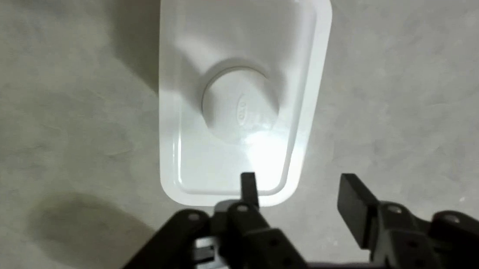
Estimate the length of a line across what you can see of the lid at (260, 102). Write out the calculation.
Physical size ≈ 10.9 cm
Edges: (159, 102), (316, 102)
Apparent size = 316 - 159 = 157 px
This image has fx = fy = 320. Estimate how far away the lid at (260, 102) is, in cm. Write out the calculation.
Distance from the camera = focal length × physical size / apparent size = 320 × 10.9 / 157 = 22.2 cm
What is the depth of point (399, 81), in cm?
39.9
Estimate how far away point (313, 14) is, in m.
0.20
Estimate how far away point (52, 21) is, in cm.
32.3
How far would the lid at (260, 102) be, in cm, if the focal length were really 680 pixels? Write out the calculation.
Distance from the camera = focal length × physical size / apparent size = 680 × 10.9 / 157 = 47.2 cm
